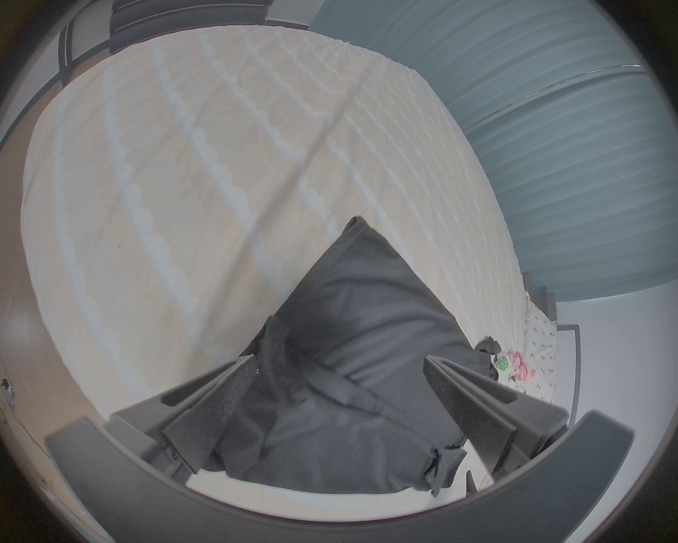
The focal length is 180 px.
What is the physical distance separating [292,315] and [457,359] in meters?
0.322

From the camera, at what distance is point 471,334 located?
1.121 ft

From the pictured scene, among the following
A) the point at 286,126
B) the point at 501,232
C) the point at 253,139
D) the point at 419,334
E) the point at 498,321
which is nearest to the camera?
the point at 253,139

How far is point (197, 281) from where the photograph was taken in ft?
0.391

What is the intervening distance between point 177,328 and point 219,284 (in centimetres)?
4.7

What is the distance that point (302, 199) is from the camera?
0.177m

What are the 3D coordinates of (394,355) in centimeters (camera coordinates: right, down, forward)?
(6.5, 9.7, 19.8)

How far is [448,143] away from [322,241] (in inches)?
25.52

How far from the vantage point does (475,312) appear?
14.45 inches

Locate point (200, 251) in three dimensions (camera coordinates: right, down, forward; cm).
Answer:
(-10.7, -1.6, 12.3)

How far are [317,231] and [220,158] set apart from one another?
119 mm

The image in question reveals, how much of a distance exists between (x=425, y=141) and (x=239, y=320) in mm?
529

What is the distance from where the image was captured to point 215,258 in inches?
5.06

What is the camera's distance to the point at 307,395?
14.0 centimetres

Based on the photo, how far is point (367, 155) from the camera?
0.242 meters

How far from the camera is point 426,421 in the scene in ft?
0.744

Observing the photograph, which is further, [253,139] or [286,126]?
[286,126]

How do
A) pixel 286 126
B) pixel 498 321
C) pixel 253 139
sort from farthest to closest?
pixel 498 321
pixel 286 126
pixel 253 139

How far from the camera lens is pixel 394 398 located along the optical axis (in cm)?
19.7

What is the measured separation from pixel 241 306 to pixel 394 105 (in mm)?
525

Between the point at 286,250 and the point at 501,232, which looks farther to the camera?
the point at 501,232

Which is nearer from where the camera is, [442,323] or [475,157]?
[442,323]

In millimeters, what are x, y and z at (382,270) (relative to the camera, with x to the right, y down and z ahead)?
(50, -2, 206)
